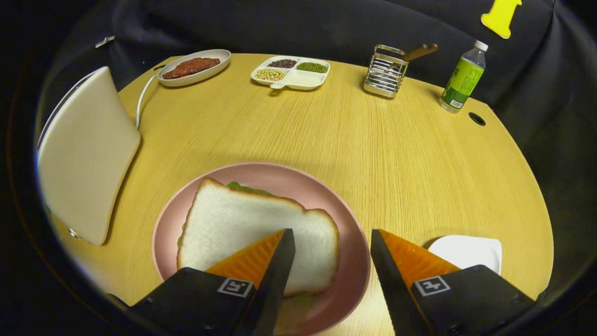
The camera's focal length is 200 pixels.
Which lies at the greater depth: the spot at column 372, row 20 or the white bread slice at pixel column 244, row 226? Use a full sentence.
Between the spot at column 372, row 20 and the white bread slice at pixel column 244, row 226, the object deeper in the scene is the spot at column 372, row 20.
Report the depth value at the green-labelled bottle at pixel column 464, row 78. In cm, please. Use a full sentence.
The estimated depth of the green-labelled bottle at pixel column 464, row 78 from the camera is 27.4 cm.
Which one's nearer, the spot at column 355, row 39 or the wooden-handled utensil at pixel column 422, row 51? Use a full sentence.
For the spot at column 355, row 39 versus the wooden-handled utensil at pixel column 422, row 51, closer to the camera is the wooden-handled utensil at pixel column 422, row 51.
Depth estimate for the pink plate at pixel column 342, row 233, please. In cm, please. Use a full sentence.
The pink plate at pixel column 342, row 233 appears at a camera distance of 17.5 cm.
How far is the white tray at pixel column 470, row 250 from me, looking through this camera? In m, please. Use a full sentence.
The white tray at pixel column 470, row 250 is at a depth of 0.159 m.
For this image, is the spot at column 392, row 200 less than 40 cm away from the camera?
Yes
